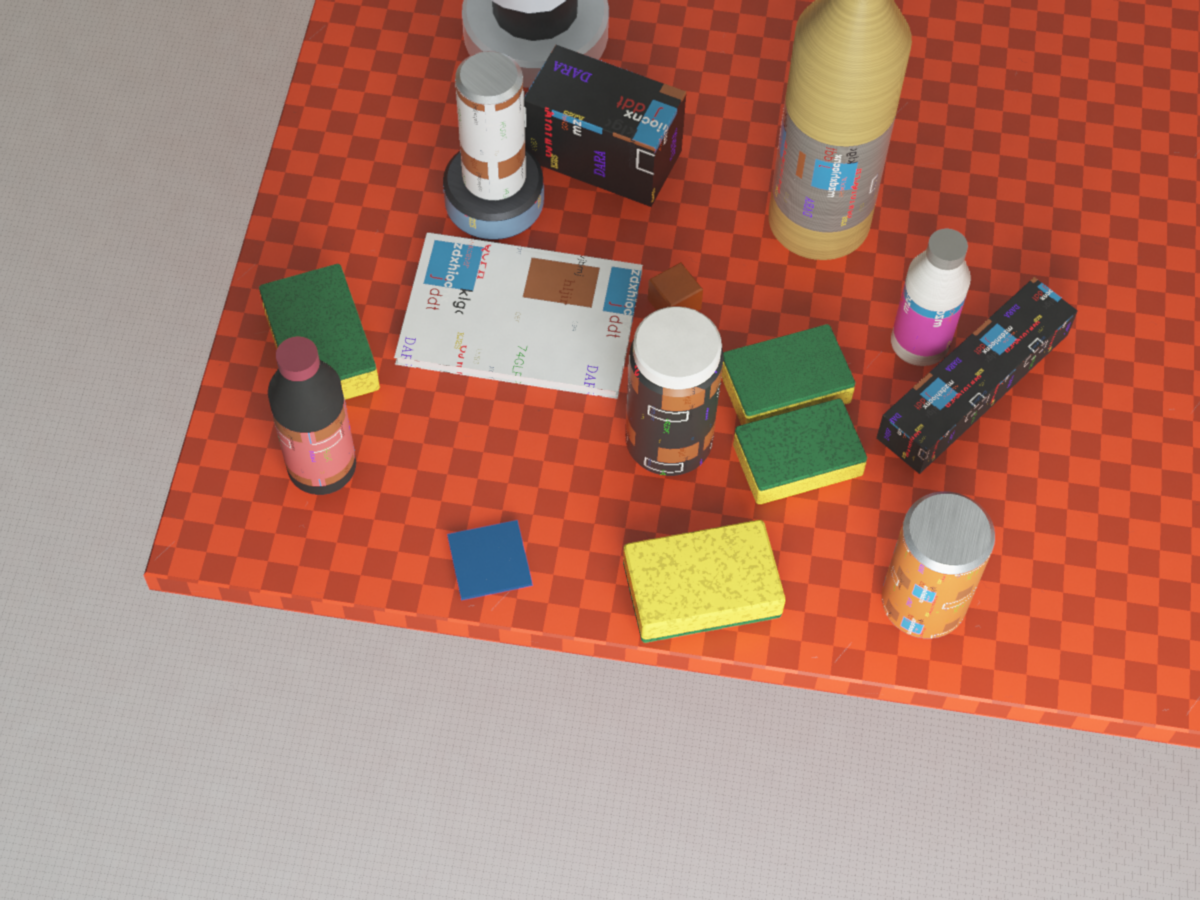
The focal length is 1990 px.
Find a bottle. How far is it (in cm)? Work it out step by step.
Location: (932, 300)
Opposite edges: (903, 288), (962, 305)
Size in the image = sqrt((962 - 903)^2 + (305 - 288)^2) = 61 px
Actual size: about 4.7 cm
Depth = focal length * actual size / size in the image = 1990 * 4.7 / 61 = 153.3 cm
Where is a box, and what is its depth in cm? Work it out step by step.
Location: (604, 125)
Opposite edges: (581, 180), (623, 69)
Size in the image = sqrt((623 - 581)^2 + (180 - 69)^2) = 119 px
Actual size: about 10.1 cm
Depth = focal length * actual size / size in the image = 1990 * 10.1 / 119 = 168.9 cm
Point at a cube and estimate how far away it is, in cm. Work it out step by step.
Location: (675, 289)
Opposite edges: (648, 286), (700, 286)
Size in the image = 700 - 648 = 52 px
Actual size: about 4.3 cm
Depth = focal length * actual size / size in the image = 1990 * 4.3 / 52 = 164.6 cm
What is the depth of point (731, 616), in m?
1.499
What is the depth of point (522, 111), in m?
1.591
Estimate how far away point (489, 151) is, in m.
1.603
